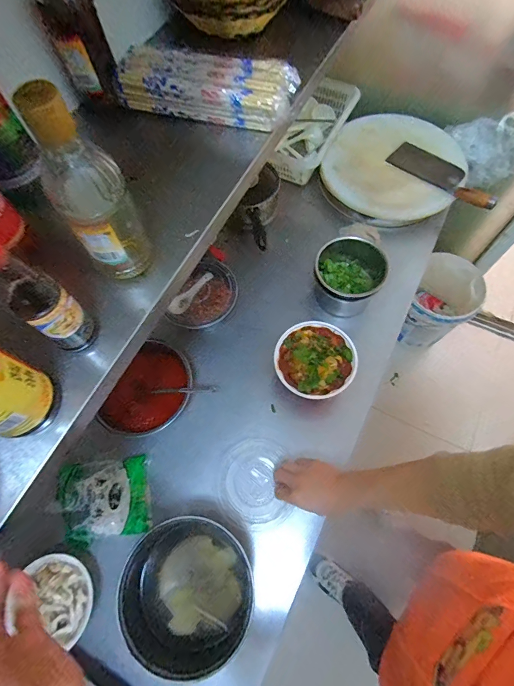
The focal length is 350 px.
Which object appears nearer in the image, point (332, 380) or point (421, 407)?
point (332, 380)

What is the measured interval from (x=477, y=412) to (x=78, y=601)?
1662 millimetres

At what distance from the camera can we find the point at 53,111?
0.26 metres

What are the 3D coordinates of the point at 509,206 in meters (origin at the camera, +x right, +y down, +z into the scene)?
(0.787, -0.424, 1.097)

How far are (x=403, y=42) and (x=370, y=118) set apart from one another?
181 mm

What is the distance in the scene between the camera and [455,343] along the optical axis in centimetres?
161.4

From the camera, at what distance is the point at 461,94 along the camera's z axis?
3.074 feet

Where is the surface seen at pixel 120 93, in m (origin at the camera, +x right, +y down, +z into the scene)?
(-0.195, -0.357, 0.501)

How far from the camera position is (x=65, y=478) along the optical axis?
2.123ft

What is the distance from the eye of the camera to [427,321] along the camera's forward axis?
131.5 centimetres

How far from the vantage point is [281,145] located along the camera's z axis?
1.01 metres

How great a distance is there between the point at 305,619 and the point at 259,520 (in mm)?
960

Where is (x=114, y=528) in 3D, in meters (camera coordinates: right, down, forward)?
(-0.261, 0.342, 0.643)

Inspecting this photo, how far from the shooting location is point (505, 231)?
46.65 inches

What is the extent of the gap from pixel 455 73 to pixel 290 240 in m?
0.60

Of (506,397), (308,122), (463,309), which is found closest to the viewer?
(308,122)

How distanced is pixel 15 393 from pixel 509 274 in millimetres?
2120

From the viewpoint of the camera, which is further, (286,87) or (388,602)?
(388,602)

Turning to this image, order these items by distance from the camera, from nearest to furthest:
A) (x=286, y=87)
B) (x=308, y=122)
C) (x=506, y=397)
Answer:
(x=286, y=87)
(x=308, y=122)
(x=506, y=397)

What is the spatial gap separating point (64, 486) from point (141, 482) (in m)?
0.13

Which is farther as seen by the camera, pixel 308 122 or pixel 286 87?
pixel 308 122

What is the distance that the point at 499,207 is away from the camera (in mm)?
1116

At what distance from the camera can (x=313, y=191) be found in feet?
3.17
